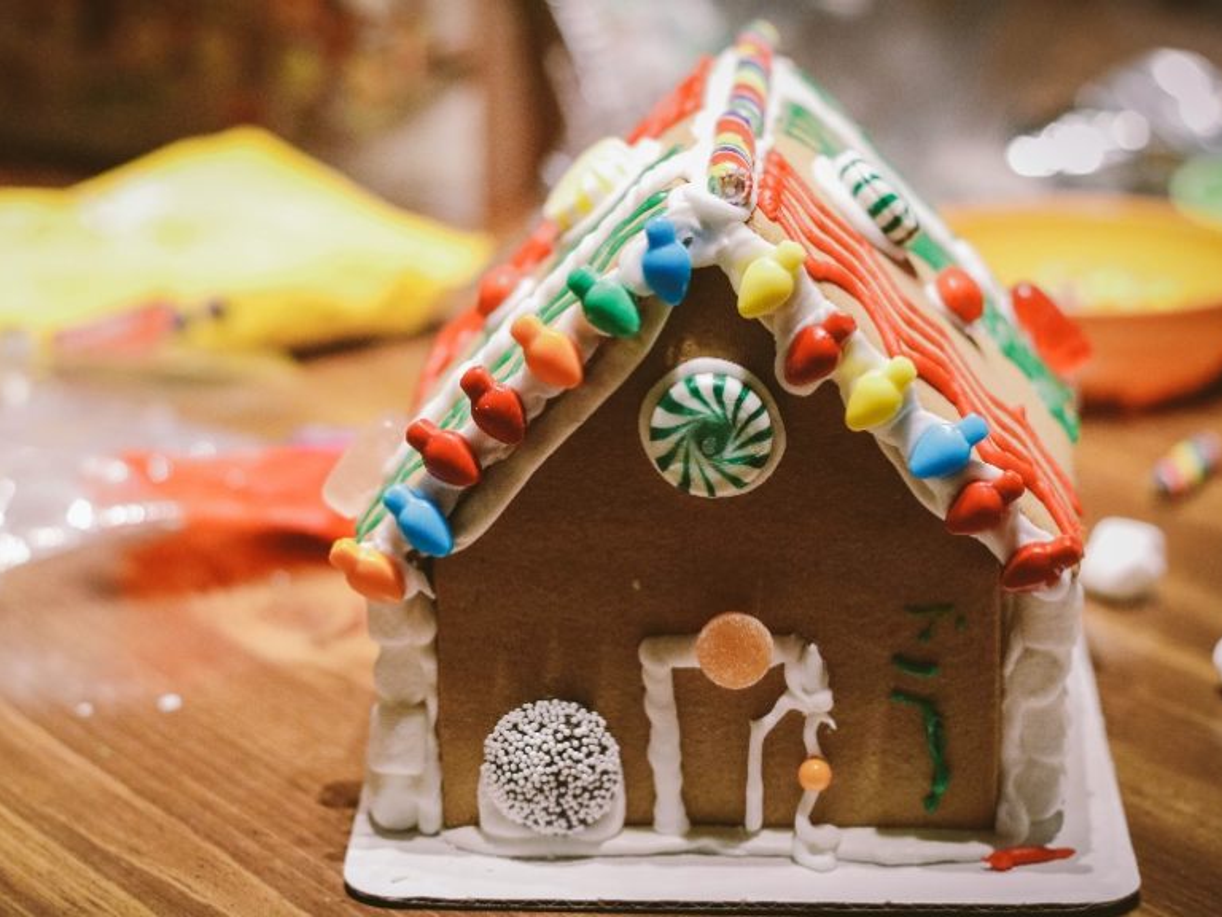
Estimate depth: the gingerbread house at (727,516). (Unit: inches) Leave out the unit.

19

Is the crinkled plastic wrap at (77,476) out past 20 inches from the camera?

yes

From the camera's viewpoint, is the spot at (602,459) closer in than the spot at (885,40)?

yes

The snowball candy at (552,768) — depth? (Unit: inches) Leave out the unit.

20

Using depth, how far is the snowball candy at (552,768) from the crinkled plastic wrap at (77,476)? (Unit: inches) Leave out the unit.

8

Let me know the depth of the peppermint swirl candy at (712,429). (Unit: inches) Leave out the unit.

19

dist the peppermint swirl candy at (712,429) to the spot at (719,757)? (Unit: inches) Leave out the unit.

3

